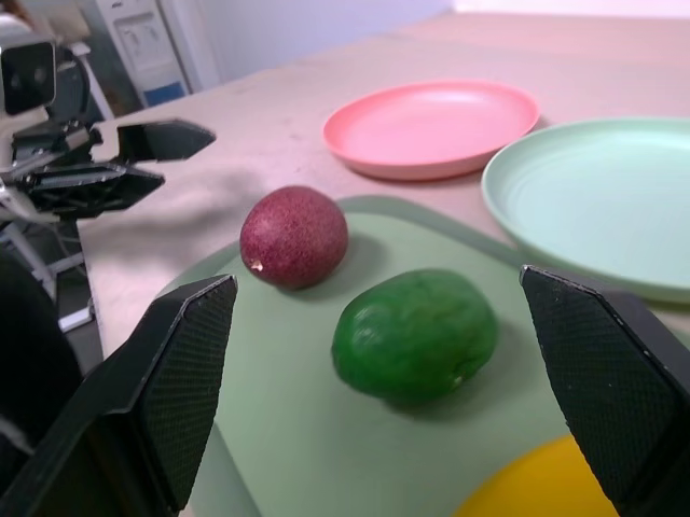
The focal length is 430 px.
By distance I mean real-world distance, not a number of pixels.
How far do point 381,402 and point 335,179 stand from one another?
0.226 m

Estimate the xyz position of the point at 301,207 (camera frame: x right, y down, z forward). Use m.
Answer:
(-0.021, -0.029, 0.237)

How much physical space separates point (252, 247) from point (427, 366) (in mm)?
118

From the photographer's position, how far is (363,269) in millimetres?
268

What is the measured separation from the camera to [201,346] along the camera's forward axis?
0.255ft

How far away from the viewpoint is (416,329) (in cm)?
16.0

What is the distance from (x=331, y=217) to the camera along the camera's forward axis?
243 millimetres

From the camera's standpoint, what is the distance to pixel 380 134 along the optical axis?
42.2 cm

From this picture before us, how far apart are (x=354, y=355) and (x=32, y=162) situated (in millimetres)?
230

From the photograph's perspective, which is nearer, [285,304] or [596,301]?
[596,301]

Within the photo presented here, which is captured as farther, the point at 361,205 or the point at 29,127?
the point at 361,205

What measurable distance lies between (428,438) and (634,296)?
0.120m

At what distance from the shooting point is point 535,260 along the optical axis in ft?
0.764

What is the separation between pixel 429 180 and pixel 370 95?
0.611 ft

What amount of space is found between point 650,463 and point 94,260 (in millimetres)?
377

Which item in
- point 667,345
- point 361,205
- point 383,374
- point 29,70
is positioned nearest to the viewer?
point 667,345

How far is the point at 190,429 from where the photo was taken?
0.072m

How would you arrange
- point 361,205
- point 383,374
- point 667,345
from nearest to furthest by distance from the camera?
point 667,345
point 383,374
point 361,205

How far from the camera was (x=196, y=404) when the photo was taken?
2.93 inches

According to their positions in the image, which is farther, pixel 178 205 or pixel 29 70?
pixel 178 205

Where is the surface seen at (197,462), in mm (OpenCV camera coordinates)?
(-25, 36, 75)

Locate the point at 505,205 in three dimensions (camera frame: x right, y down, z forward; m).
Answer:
(0.109, -0.035, 0.277)

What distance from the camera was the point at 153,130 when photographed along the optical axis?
30.2 cm
